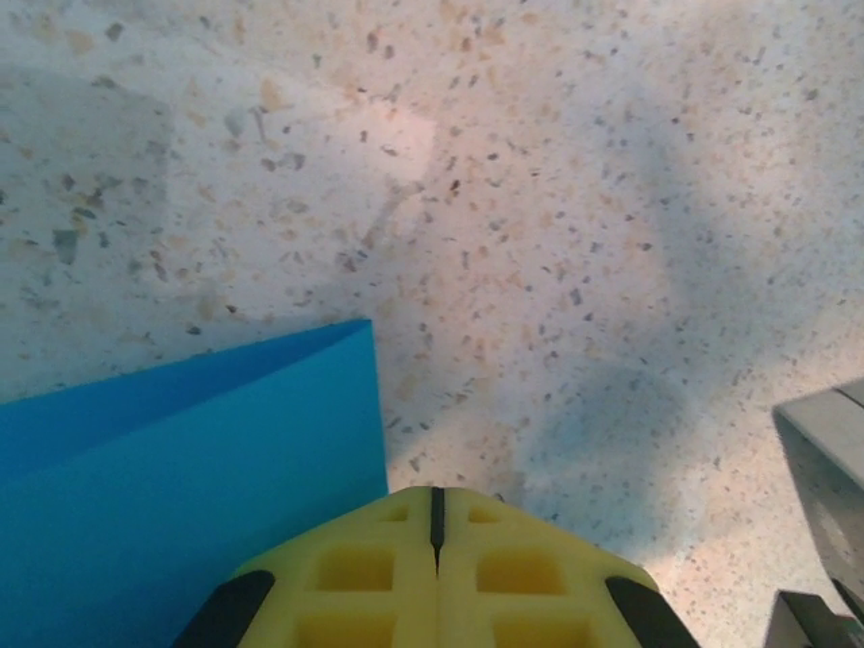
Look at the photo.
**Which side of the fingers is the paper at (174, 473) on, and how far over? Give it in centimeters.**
That's 3.6 centimeters left.

